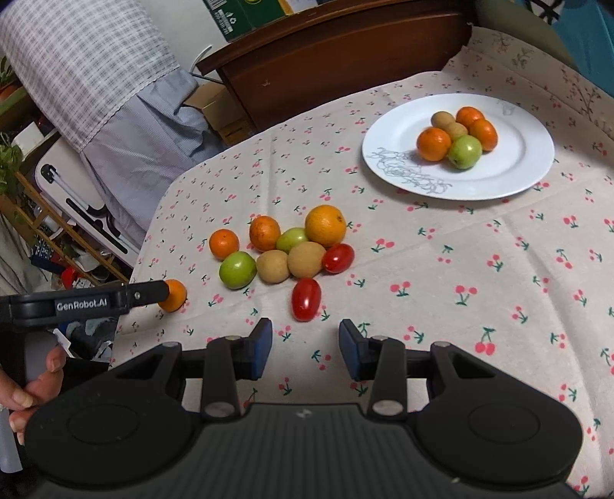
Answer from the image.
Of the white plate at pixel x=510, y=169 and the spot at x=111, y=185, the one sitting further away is the spot at x=111, y=185.
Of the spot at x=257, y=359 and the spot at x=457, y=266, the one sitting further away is the spot at x=457, y=266.
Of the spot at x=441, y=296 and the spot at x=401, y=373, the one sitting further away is the spot at x=441, y=296.
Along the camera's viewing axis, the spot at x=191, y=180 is 445 mm out.
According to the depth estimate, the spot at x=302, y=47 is 372 mm from the camera.
